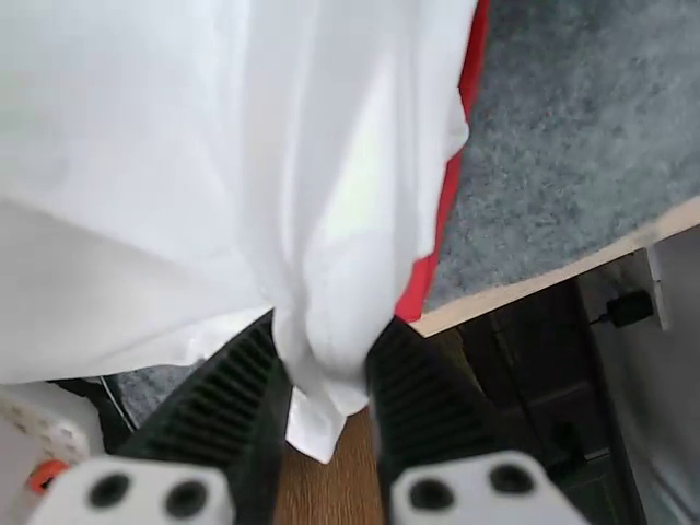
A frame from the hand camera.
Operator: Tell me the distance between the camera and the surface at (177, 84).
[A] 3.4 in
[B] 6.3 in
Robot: B
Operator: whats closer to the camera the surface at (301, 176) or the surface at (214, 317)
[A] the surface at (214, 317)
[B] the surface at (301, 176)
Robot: B
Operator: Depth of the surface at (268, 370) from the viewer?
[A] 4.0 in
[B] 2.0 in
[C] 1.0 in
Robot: A
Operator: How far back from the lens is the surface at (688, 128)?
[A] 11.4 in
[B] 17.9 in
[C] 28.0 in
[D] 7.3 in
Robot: D
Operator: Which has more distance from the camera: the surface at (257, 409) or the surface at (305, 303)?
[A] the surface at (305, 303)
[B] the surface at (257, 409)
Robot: A
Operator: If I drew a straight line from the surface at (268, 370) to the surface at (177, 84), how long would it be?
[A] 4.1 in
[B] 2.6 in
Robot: A
